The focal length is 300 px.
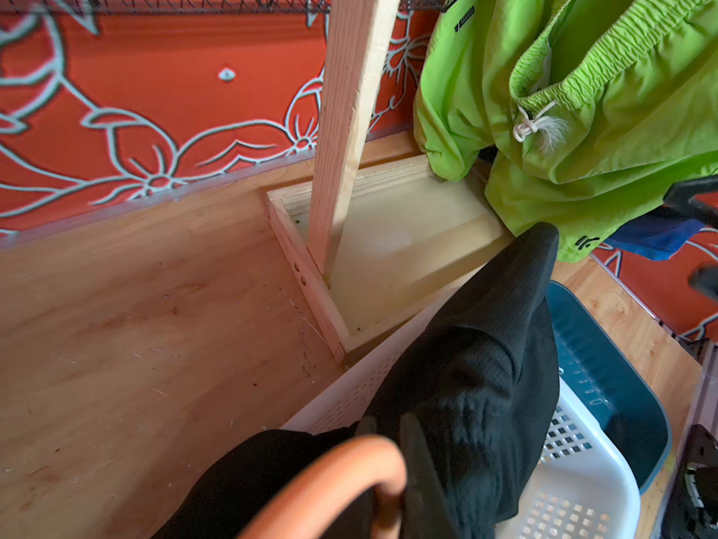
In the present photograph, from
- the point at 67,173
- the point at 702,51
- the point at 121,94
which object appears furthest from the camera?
the point at 67,173

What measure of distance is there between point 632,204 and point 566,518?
1.192 feet

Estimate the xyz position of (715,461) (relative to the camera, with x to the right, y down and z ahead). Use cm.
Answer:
(54.7, 27.6, 41.9)

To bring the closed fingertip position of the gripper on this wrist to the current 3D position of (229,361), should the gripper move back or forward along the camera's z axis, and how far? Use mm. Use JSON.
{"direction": "forward", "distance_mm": 267}

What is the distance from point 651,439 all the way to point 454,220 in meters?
0.403

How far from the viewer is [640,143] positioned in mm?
305

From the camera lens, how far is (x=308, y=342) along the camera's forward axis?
392mm

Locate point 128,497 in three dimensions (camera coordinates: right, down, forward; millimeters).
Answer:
(-204, 190, 295)

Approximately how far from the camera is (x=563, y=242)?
0.449 m

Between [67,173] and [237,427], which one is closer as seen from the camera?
[237,427]

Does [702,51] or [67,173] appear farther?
[67,173]

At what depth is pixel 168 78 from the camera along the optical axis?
0.367 m

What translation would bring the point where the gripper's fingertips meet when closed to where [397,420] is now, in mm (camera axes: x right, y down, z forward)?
(12, 26, 62)

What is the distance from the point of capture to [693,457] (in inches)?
16.26

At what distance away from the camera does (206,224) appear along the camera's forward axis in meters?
0.440

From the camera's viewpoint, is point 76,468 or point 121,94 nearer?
point 76,468

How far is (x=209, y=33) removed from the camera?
354 millimetres

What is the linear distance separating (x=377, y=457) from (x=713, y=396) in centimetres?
77.6

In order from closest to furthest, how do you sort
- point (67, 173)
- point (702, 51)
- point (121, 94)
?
point (702, 51)
point (121, 94)
point (67, 173)

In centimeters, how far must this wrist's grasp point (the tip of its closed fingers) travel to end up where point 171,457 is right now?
31.1

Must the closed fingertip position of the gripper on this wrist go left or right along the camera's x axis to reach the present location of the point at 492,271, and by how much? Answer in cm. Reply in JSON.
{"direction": "right", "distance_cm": 9.0}

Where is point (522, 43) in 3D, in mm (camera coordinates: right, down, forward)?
(218, -281, 374)

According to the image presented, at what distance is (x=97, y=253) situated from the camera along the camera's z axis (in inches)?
15.41

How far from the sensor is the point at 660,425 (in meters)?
0.370

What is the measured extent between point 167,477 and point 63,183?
336 millimetres

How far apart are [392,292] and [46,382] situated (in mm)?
379

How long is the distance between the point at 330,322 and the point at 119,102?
1.083 ft
